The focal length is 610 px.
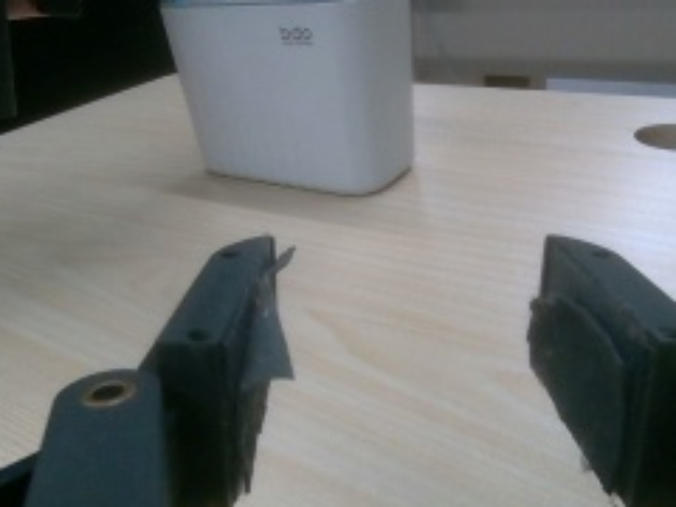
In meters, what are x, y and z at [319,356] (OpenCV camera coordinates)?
(-0.007, 0.041, 0.242)

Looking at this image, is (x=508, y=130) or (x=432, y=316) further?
(x=508, y=130)

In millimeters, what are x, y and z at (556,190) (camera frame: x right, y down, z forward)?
(124, -36, 342)

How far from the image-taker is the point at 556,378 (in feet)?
0.312

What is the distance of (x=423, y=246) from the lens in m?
0.306

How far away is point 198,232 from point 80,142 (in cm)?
23.0

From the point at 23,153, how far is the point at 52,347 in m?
0.298

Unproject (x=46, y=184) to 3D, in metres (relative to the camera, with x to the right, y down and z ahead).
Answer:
(-0.208, -0.050, 0.440)

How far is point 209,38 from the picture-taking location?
1.164ft

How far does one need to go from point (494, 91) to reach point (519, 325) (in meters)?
0.325

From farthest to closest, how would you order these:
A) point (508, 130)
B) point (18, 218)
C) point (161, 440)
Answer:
point (508, 130) → point (18, 218) → point (161, 440)

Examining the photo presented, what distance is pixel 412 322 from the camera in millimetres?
253

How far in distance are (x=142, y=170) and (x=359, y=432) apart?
30.4 cm

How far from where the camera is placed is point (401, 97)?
13.95 inches

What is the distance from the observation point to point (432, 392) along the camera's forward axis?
0.217 m

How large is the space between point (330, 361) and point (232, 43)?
20.3 cm

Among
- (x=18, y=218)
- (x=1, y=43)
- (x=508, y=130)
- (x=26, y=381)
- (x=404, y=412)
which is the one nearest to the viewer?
(x=404, y=412)

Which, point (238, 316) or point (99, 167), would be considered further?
point (99, 167)

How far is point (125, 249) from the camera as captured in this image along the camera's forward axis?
1.113 ft

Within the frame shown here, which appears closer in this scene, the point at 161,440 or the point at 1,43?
the point at 161,440

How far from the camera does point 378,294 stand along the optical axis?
275mm

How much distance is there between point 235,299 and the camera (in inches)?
3.14

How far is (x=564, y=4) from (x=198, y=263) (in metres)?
1.462
